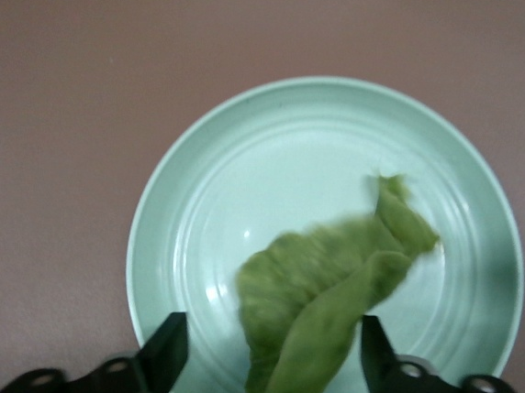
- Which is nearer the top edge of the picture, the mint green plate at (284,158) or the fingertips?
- the mint green plate at (284,158)
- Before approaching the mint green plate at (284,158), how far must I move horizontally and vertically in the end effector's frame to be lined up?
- right: 0.3 cm, up: 8.5 cm
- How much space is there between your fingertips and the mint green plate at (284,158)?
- 10.4 cm
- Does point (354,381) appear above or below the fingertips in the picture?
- below
